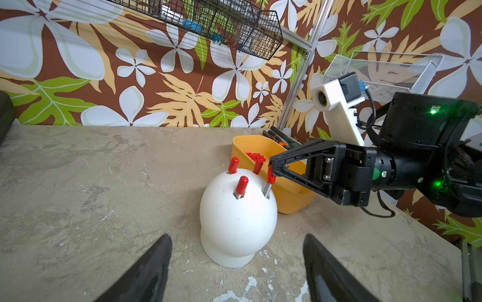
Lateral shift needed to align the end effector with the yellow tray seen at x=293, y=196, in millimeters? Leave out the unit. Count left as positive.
-108
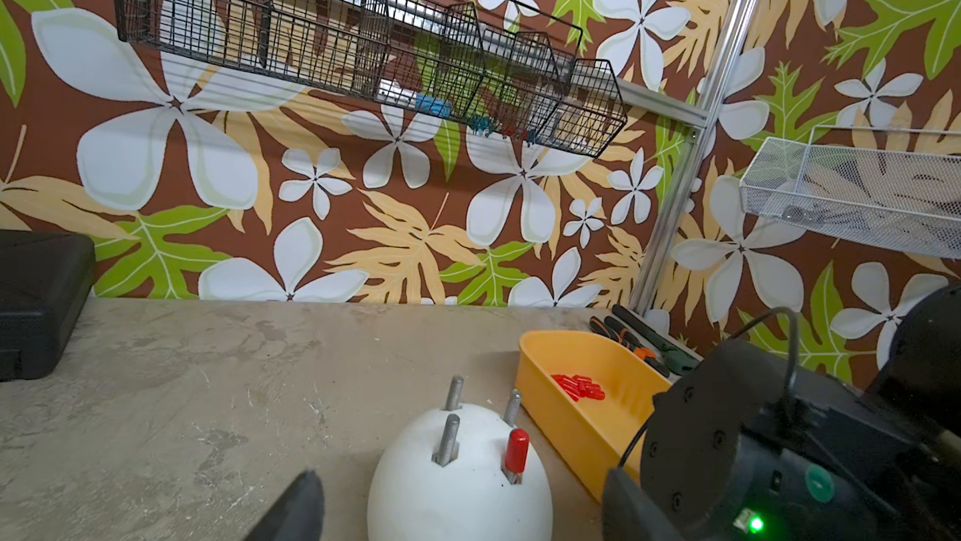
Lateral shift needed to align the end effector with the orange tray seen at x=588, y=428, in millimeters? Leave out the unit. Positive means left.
-112
